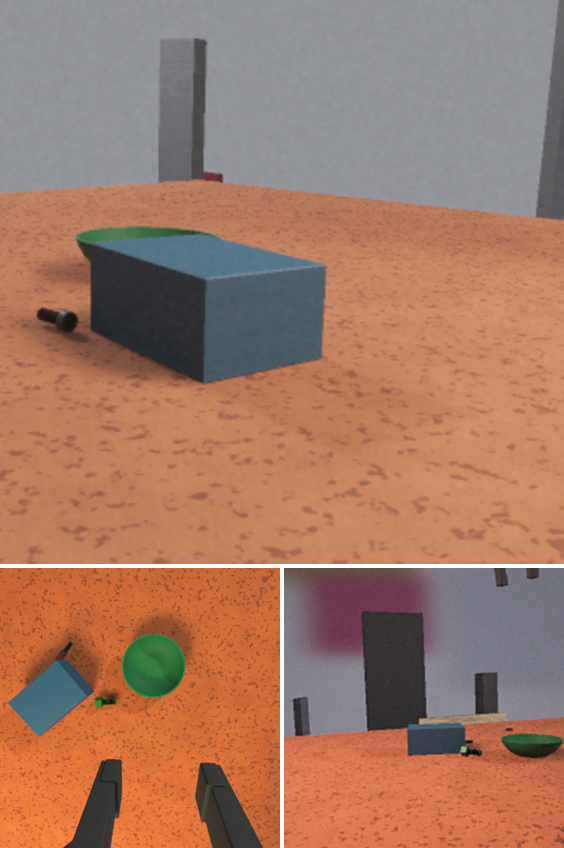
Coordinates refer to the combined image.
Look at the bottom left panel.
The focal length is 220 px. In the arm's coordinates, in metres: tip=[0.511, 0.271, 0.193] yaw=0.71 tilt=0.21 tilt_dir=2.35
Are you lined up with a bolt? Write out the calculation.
Bolt: at (103, 701)
Going straight down, the gripper lands at: (152, 695)
Offset right in the picture ~ -0.090 m
Offset up in the picture ~ -0.017 m
Picture right, in the arm's axes = (cos(yaw), sin(yaw)) = (cos(0.71), sin(0.71)) = (0.758, 0.652)
Picture up, in the arm's axes = (-sin(yaw), cos(yaw)) = (-0.652, 0.758)
Move = offset right * picture right + offset up * picture up = -0.090 * (0.758, 0.652) + (-0.017) * (-0.652, 0.758) = (-0.057, -0.072) m
New position = tip + move = (0.511, 0.271) + (-0.057, -0.072) = (0.454, 0.199) m
Length of the move = sqrt((-0.057)**2 + (-0.072)**2) = 0.092 m
Lined up (within 0.02 m)? 0.092 >= 0.02, so no
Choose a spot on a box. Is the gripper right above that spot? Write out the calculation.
Box: at (51, 696)
Going straight down, the gripper lands at: (152, 695)
Offset right in the picture ~ -0.169 m
Offset up in the picture ~ -0.004 m
Picture right, in the arm's axes = (cos(yaw), sin(yaw)) = (cos(0.71), sin(0.71)) = (0.758, 0.652)
Picture up, in the arm's axes = (-sin(yaw), cos(yaw)) = (-0.652, 0.758)
Move = offset right * picture right + offset up * picture up = -0.169 * (0.758, 0.652) + (-0.004) * (-0.652, 0.758) = (-0.125, -0.113) m
New position = tip + move = (0.511, 0.271) + (-0.125, -0.113) = (0.386, 0.158) m
Length of the move = sqrt((-0.125)**2 + (-0.113)**2) = 0.169 m
Lined up (within 0.02 m)? 0.169 >= 0.02, so no
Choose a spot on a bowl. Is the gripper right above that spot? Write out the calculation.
Bowl: at (153, 665)
Going straight down, the gripper lands at: (152, 695)
Offset right in the picture ~ 0.001 m
Offset up in the picture ~ 0.052 m
Picture right, in the arm's axes = (cos(yaw), sin(yaw)) = (cos(0.71), sin(0.71)) = (0.758, 0.652)
Picture up, in the arm's axes = (-sin(yaw), cos(yaw)) = (-0.652, 0.758)
Move = offset right * picture right + offset up * picture up = 0.001 * (0.758, 0.652) + 0.052 * (-0.652, 0.758) = (-0.033, 0.040) m
New position = tip + move = (0.511, 0.271) + (-0.033, 0.040) = (0.478, 0.311) m
Length of the move = sqrt((-0.033)**2 + 0.040**2) = 0.052 m
Lined up (within 0.02 m)? 0.052 >= 0.02, so no
